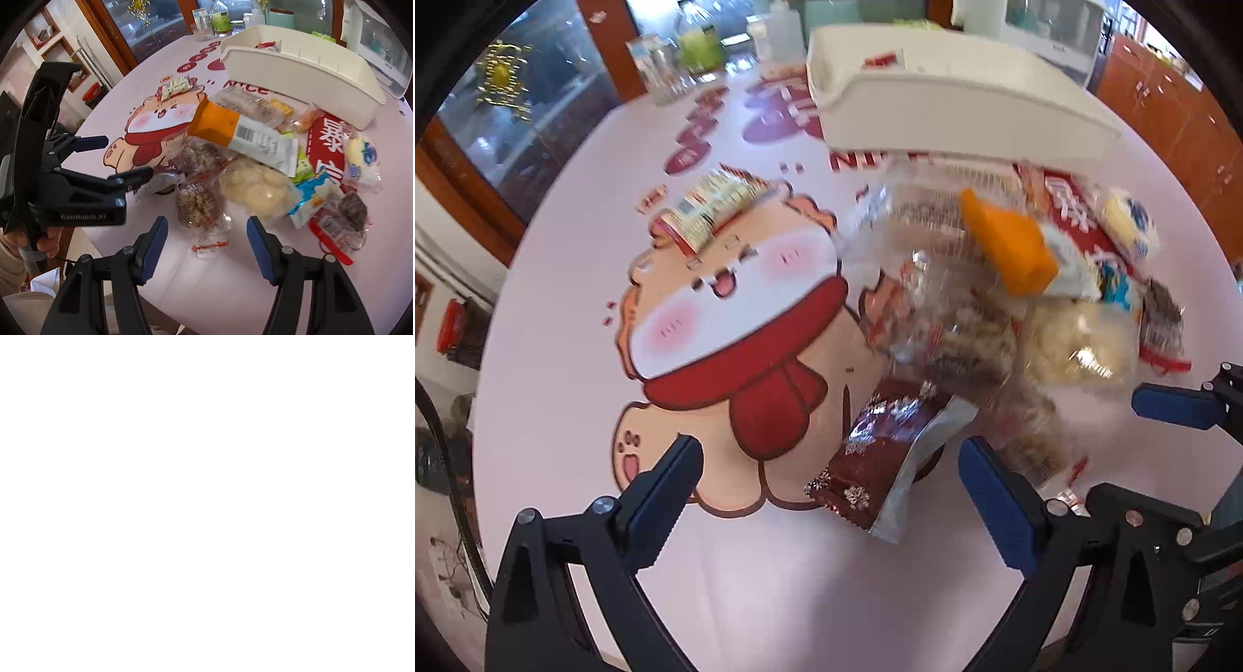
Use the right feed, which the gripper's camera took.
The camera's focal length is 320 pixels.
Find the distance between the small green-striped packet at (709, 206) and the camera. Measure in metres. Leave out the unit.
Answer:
0.212
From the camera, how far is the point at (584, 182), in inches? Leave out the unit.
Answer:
12.1
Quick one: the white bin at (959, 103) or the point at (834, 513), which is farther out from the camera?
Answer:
white bin at (959, 103)
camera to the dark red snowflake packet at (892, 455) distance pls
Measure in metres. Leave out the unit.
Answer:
0.134
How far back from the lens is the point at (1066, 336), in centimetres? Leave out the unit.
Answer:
13.9
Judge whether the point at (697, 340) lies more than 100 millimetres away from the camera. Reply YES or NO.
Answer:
YES
